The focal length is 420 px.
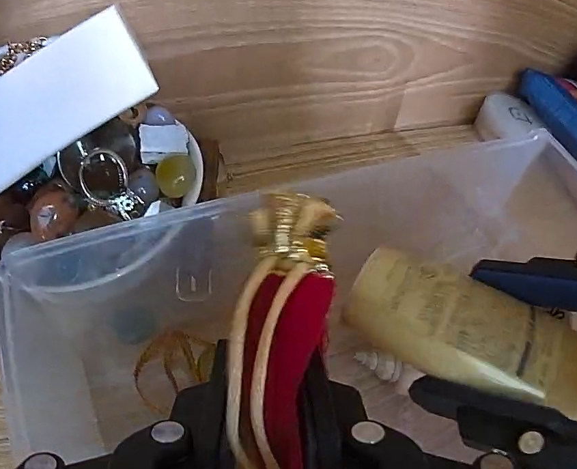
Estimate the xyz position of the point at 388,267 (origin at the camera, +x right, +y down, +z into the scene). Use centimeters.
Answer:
(3.4, 1.1, 13.9)

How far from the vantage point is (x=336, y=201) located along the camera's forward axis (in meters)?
0.152

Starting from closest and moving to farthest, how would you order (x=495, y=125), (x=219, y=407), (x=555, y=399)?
(x=219, y=407) < (x=555, y=399) < (x=495, y=125)

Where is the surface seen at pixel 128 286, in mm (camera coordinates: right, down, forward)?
(-58, 19, 145)

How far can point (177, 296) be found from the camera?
16.5 cm

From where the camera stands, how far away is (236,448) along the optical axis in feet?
0.255

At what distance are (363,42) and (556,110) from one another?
0.177 meters

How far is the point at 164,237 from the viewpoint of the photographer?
0.132m

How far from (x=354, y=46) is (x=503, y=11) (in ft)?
0.432

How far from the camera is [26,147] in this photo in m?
0.118

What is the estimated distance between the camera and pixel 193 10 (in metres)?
0.180

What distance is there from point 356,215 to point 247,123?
4.36 inches

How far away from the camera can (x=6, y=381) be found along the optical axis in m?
0.084

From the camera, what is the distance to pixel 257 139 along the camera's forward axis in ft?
0.842

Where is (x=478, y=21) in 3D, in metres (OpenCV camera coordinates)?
(0.136, -0.152, 0.251)

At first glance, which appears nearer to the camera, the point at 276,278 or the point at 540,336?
the point at 276,278

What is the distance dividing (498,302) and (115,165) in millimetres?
150

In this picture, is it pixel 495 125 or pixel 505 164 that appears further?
pixel 495 125

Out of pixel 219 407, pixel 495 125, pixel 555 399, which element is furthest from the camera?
pixel 495 125

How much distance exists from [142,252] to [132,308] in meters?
0.038

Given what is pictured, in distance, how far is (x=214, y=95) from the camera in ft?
0.730

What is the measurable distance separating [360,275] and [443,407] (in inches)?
2.11

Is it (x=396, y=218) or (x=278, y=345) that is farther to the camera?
(x=396, y=218)
